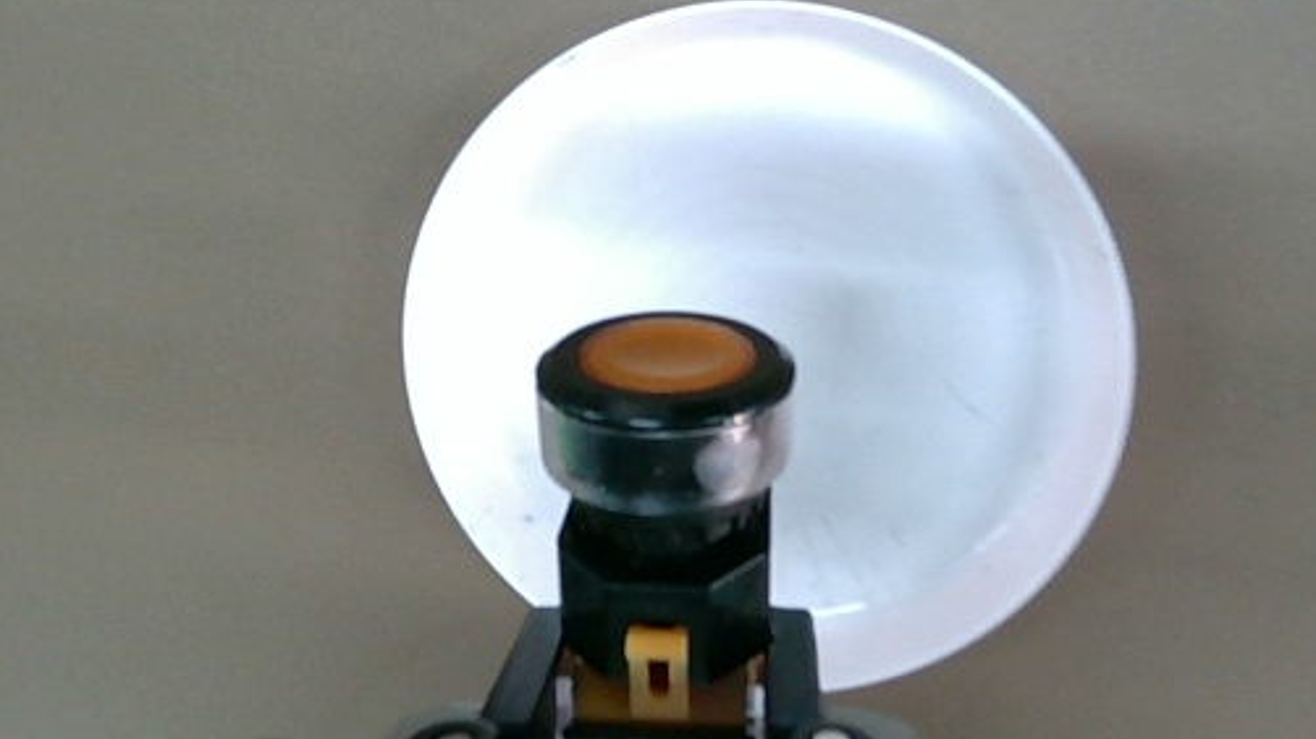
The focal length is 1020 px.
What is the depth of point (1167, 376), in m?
0.263
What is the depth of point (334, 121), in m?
0.273
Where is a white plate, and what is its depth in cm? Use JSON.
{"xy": [795, 169], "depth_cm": 25.8}
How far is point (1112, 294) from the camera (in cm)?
24.0
